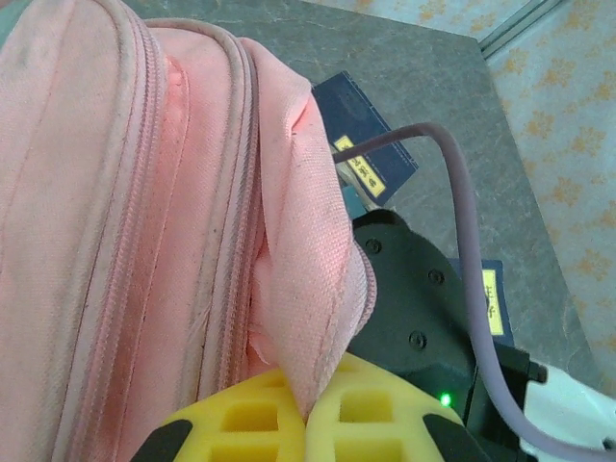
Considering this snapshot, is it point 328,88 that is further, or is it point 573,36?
point 573,36

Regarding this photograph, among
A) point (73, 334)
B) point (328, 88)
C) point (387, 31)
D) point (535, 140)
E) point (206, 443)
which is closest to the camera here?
point (206, 443)

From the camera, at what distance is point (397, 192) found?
0.554 meters

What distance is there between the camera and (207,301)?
0.096 metres

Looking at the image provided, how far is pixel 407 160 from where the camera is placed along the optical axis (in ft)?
1.868

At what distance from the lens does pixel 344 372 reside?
7.5 cm

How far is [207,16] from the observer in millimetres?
483

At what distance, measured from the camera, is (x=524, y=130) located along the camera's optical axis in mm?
767

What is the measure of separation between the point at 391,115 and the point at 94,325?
1.888ft

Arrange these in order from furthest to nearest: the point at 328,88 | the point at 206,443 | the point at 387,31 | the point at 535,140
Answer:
the point at 535,140 > the point at 387,31 > the point at 328,88 > the point at 206,443

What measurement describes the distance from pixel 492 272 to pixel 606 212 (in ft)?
0.959

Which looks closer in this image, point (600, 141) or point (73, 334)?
point (73, 334)

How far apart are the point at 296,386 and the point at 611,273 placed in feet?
2.644

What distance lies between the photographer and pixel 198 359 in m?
0.095

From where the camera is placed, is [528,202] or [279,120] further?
[528,202]

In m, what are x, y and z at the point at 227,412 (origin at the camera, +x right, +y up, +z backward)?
(-0.013, -0.031, -0.065)

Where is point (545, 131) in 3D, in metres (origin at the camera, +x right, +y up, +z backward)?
(0.472, 0.196, -0.732)

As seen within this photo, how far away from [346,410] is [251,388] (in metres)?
0.018

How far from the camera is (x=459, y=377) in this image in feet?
0.433

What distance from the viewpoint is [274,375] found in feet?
0.252

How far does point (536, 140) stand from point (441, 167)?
28.8 centimetres

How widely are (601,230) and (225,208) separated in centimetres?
79.0

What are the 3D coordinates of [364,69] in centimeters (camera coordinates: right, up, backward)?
(9.6, 25.5, -59.3)
